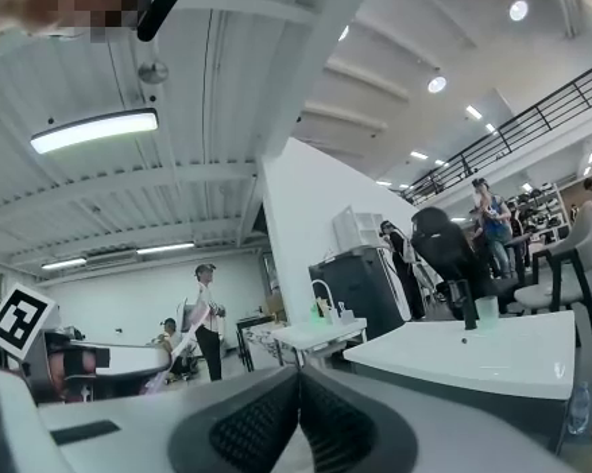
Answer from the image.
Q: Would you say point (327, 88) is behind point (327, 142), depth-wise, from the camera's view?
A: no
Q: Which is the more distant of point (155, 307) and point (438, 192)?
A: point (438, 192)
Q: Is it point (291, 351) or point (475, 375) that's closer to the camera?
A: point (475, 375)
